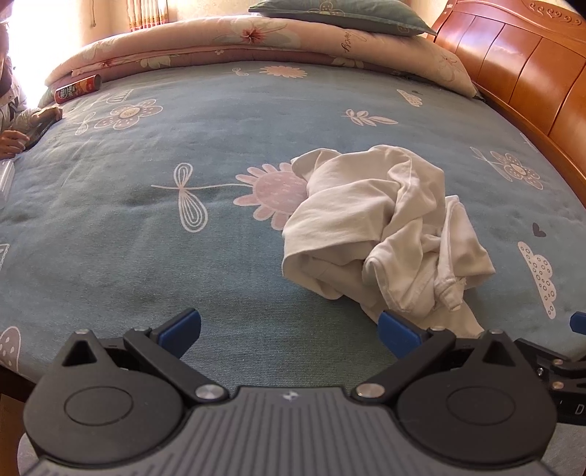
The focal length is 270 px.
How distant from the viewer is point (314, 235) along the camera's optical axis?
0.212 meters

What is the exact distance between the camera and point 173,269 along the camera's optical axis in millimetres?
255

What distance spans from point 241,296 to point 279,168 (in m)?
0.202

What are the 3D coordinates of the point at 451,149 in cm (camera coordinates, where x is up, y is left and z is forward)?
(20.2, -33.2, 46.8)

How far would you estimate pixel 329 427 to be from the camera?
0.048 metres

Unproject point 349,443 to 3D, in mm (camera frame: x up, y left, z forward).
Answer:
(-39, -12, 43)

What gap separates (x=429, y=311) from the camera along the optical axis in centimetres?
18.8

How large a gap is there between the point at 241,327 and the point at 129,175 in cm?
29.6

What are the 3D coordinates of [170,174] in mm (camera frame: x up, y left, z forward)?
(103, 173, 352)

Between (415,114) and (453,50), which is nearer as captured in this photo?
(415,114)

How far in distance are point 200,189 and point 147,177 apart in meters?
0.098

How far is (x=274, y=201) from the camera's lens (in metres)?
0.326

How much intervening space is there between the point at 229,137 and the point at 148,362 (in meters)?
0.420

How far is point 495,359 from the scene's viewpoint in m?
0.072

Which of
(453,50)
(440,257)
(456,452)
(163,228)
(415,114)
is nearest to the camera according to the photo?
(456,452)

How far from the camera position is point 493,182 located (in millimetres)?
404

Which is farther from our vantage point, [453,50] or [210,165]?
[453,50]

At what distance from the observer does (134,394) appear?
5.2cm

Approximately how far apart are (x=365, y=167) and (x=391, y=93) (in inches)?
23.31

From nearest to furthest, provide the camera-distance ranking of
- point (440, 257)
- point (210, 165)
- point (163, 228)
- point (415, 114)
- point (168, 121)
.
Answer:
point (440, 257), point (163, 228), point (210, 165), point (168, 121), point (415, 114)

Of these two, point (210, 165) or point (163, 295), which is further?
point (210, 165)

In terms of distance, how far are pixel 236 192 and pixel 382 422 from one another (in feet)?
1.041

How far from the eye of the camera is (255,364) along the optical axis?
0.207m
